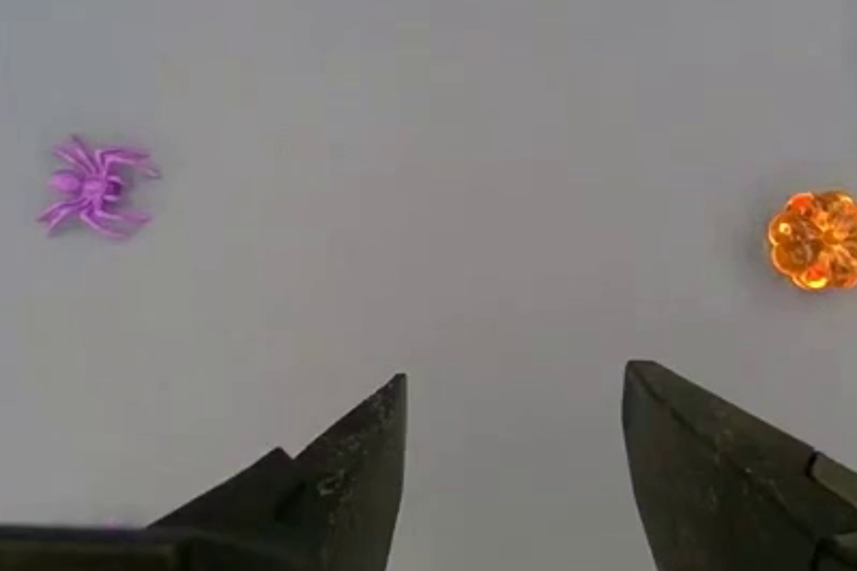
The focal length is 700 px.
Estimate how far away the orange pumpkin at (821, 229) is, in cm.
16.4
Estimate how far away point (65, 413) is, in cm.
17.4
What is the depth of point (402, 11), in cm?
18.3
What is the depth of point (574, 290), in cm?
17.0
